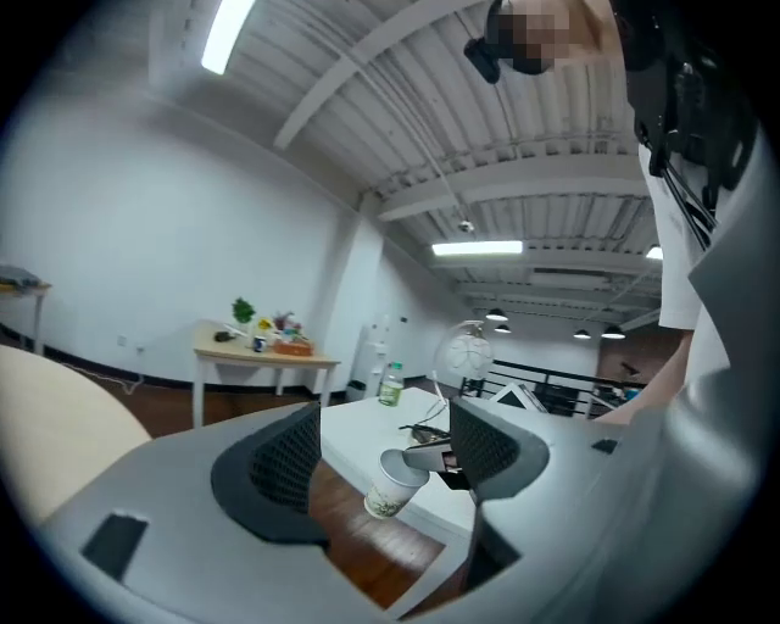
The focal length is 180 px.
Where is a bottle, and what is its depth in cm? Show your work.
Pixel: (391, 386)
Edges: (386, 405), (398, 363)
Size in pixels = √((398 - 386)² + (405 - 363)²) = 44 px
Physical size ≈ 12.8 cm
Distance from the camera = focal length × physical size / size in pixels = 180 × 12.8 / 44 = 52.4 cm
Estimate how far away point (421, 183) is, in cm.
214.0
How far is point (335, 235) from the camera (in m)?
2.41
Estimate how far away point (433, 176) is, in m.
1.99
